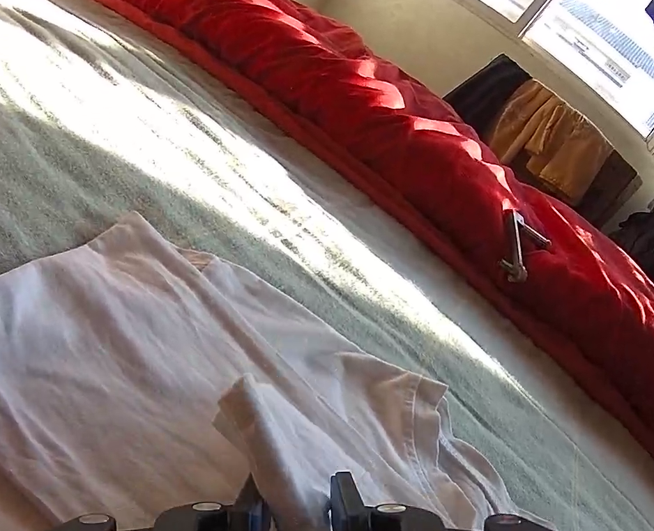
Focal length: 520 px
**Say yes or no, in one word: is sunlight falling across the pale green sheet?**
Yes

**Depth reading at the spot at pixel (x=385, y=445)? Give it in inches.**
9.4 inches

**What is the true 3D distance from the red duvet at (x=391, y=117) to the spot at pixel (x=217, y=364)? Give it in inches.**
19.5 inches

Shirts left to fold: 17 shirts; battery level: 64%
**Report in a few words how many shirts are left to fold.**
17 shirts

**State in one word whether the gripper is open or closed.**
Open

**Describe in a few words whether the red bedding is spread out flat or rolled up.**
Rolled up

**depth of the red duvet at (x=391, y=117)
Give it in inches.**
24.9 inches

